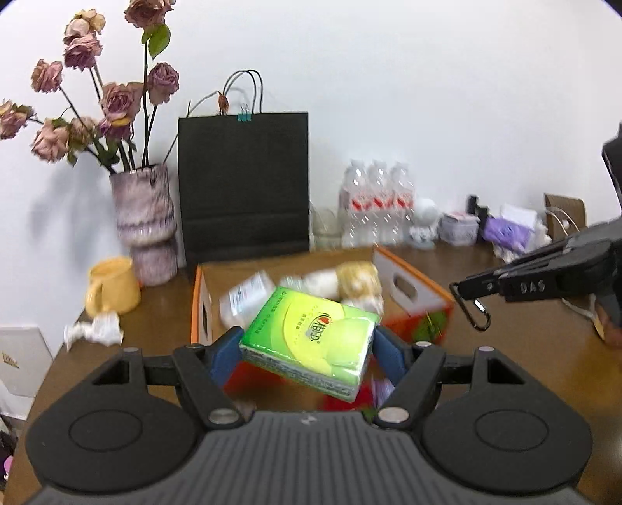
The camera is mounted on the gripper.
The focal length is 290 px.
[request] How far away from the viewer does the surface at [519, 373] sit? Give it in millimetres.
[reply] 68
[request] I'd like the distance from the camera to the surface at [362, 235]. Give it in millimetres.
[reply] 730
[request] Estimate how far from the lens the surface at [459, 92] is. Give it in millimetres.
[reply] 683
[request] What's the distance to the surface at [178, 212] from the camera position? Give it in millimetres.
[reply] 586
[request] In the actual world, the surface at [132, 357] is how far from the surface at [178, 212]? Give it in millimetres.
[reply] 572
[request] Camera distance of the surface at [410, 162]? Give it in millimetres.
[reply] 729
